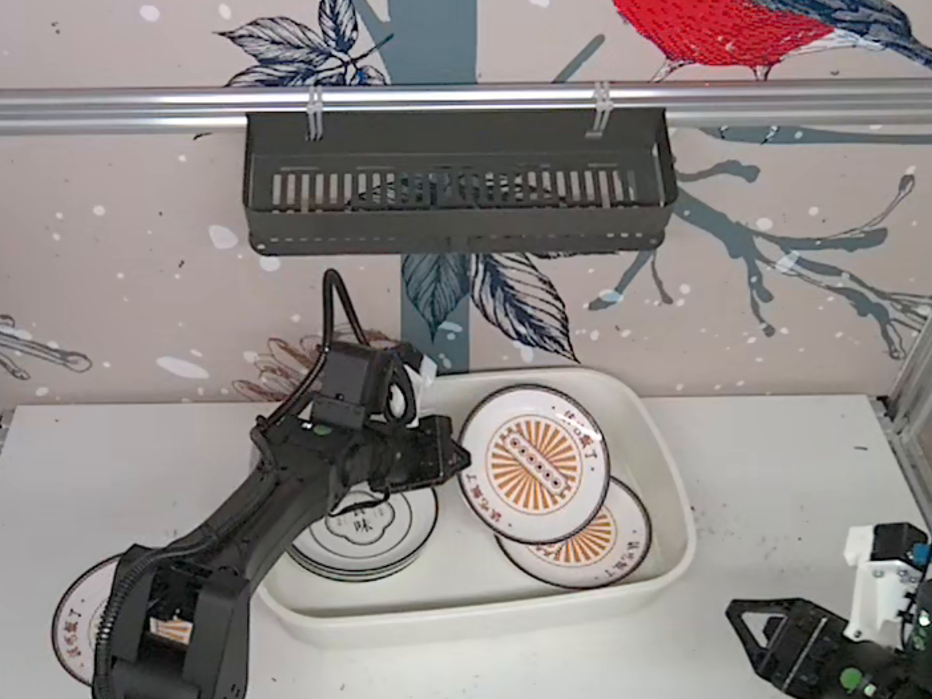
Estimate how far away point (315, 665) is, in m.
0.993
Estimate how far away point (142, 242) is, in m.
1.090
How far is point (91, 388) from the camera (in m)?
1.248
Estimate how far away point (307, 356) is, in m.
1.225
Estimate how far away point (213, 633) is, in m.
0.640
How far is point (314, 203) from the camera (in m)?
0.947
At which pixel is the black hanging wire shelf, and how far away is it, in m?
(394, 181), 1.080 m
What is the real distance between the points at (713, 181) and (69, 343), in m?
0.780
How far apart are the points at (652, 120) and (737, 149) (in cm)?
13.9
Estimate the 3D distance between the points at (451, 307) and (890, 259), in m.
0.496
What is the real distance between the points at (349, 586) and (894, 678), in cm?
55.3
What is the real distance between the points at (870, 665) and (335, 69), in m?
0.720
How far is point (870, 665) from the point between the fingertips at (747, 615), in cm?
13.0
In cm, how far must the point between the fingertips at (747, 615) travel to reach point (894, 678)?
14.5
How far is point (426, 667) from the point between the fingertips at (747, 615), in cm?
34.0
